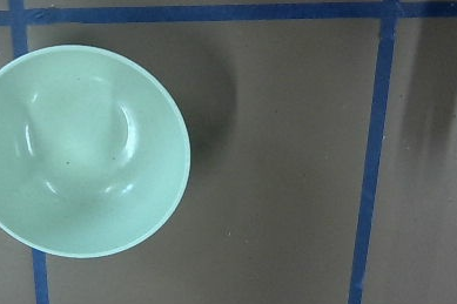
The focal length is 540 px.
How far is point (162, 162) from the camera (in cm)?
34.6
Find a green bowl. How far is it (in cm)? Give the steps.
Position in the image: (76, 143)
Opposite edges: (76, 46), (76, 256)
Apparent size = 256 - 46 = 210 px
Actual size ≈ 13.2 cm
Depth = focal length × actual size / apparent size = 540 × 13.2 / 210 = 33.9 cm
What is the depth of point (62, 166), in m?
0.379
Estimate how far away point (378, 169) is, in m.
0.377
